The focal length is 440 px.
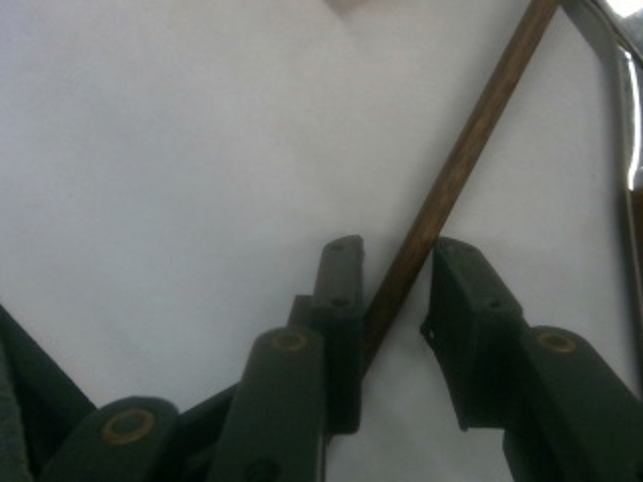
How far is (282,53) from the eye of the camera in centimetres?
10.7

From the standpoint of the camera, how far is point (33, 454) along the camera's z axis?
17.8cm

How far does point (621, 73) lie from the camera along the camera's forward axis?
9.9cm

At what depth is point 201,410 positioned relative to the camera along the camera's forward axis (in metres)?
0.065

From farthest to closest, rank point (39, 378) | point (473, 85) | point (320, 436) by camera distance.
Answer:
point (39, 378)
point (473, 85)
point (320, 436)

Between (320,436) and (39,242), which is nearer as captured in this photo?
(320,436)

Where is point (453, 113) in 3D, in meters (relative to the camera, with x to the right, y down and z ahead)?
(0.033, -0.031, 0.105)

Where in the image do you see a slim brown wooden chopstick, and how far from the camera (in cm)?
[455, 171], 10.2 cm

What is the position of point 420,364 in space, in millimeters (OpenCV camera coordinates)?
(26, 32, 111)

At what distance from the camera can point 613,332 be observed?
0.107 meters

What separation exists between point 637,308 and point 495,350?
66 millimetres

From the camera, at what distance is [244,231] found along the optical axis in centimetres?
11.1

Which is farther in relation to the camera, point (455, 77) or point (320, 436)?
point (455, 77)

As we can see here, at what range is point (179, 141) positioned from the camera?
0.362ft

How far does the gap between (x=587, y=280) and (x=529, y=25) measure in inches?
2.54

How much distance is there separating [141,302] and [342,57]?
79 mm

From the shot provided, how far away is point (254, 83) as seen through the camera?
0.108 metres

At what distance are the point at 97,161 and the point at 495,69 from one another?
10.0cm
